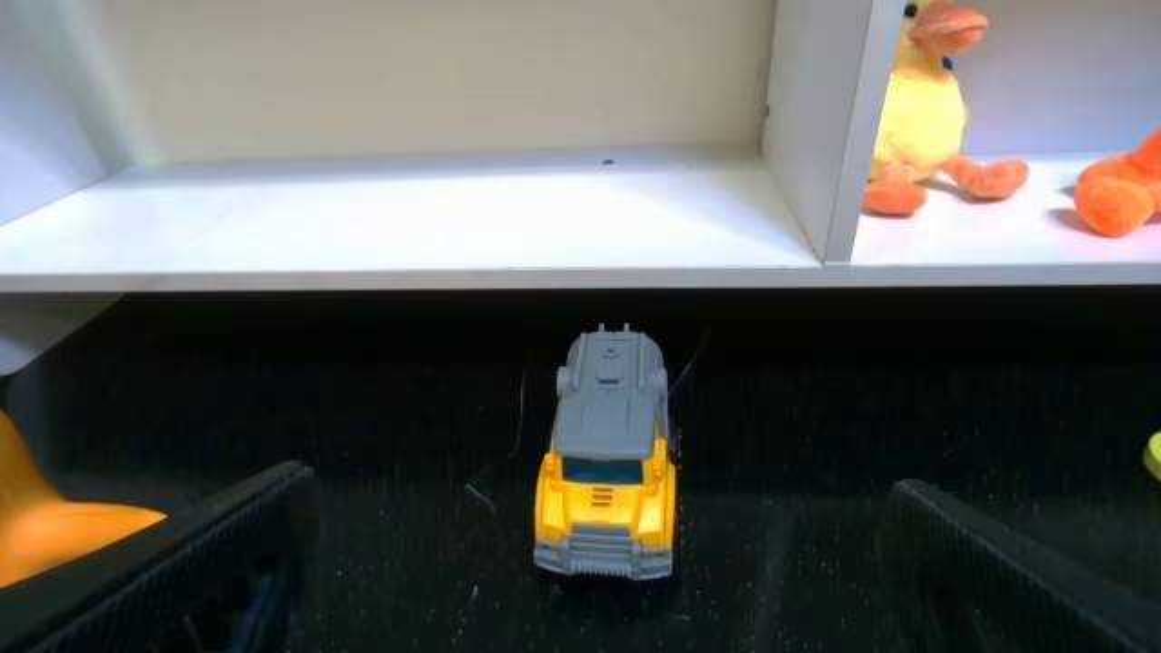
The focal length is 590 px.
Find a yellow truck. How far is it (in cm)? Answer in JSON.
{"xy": [606, 483], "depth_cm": 23.4}
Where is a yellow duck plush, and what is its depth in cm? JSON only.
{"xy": [926, 111], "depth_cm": 32.4}
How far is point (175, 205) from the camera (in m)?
0.42
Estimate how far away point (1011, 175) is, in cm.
33.5
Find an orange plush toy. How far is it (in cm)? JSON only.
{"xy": [1118, 191], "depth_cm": 28.2}
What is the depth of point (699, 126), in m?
0.45
